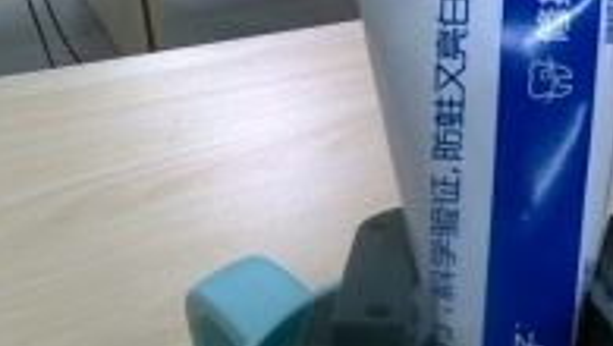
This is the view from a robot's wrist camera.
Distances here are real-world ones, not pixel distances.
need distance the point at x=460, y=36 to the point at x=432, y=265 Looks like 3 cm.
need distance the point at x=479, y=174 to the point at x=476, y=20 Looks like 2 cm.
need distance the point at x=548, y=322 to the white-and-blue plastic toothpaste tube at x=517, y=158 Looks like 2 cm.
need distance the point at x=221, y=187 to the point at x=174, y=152 Looks like 3 cm.
